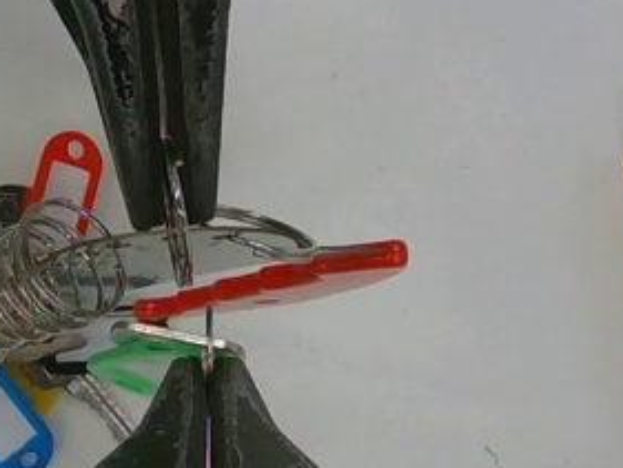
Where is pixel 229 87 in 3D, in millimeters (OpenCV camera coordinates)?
(-32, -57, 338)

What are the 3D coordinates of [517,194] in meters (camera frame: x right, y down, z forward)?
(0.091, -0.017, 0.400)

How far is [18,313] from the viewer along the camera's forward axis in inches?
6.76

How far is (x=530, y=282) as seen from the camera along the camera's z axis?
390 mm

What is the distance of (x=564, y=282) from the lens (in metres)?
0.40

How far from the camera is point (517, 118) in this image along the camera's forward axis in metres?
0.41

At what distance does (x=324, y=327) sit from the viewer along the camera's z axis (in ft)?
1.09

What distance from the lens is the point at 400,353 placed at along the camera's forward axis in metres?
0.34

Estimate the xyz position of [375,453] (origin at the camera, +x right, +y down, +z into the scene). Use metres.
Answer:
(0.024, 0.083, 0.328)

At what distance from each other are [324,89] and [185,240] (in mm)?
230

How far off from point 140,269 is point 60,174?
0.15 meters

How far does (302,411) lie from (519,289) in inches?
4.82

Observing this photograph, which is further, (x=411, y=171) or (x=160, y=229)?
(x=411, y=171)

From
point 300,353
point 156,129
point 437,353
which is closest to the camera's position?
point 156,129

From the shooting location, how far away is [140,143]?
4.88 inches

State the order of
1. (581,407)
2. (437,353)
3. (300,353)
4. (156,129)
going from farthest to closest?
1. (581,407)
2. (437,353)
3. (300,353)
4. (156,129)

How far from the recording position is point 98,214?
0.973 ft

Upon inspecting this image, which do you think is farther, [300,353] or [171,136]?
[300,353]

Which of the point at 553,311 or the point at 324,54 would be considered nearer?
the point at 324,54

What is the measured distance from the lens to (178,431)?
104 mm

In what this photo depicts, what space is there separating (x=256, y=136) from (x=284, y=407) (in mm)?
104

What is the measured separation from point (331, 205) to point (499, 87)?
11.6 cm

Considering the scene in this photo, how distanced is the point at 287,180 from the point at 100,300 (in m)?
0.19
